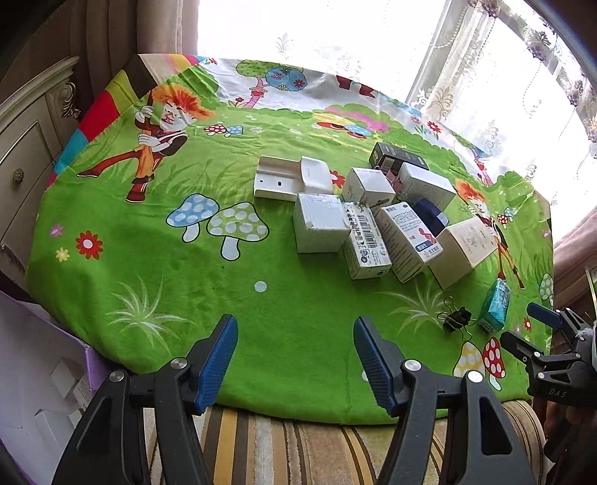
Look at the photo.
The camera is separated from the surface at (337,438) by 12.3 centimetres.
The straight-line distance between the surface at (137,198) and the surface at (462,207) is 48.8 centimetres.
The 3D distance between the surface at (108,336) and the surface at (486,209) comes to 61.9 centimetres.
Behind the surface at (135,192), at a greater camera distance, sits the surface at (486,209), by 14.3 centimetres.
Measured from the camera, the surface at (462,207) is 32.2 centimetres away.
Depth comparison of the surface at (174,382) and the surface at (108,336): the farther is the surface at (108,336).
